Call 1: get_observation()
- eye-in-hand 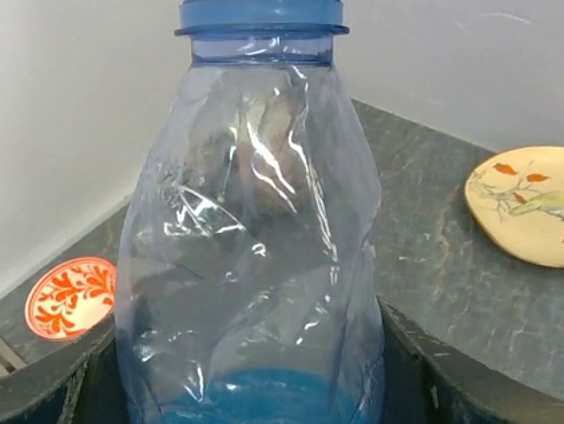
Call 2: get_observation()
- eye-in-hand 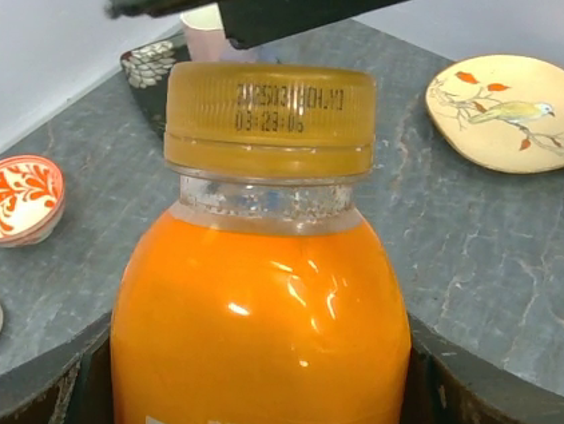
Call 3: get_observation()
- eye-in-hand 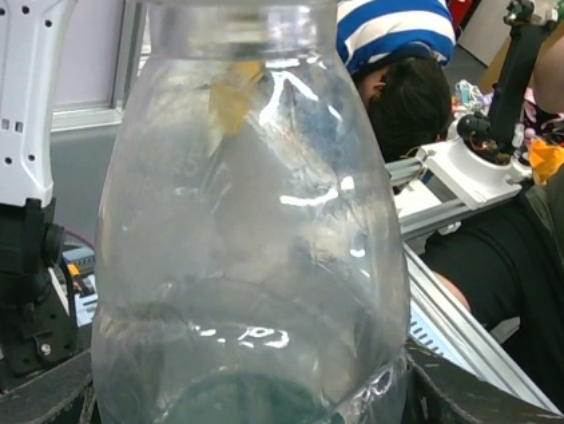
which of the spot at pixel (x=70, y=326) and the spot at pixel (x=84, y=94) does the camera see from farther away the spot at pixel (x=84, y=94)
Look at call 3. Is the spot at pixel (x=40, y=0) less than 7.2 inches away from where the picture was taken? no
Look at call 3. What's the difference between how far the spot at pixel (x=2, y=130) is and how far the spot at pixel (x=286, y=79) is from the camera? 13.4 inches
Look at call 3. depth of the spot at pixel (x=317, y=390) 3.0 inches
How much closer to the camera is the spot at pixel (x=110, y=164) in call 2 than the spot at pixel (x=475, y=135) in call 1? 5.5 inches
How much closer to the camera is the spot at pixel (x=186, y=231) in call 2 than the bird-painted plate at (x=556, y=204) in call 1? 22.1 inches
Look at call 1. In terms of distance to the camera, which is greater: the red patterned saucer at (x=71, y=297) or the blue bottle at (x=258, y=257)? the red patterned saucer
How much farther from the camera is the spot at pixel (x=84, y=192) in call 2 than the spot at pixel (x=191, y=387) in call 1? 21.0 inches
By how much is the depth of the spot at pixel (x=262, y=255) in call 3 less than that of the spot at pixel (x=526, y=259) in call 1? 20.4 inches
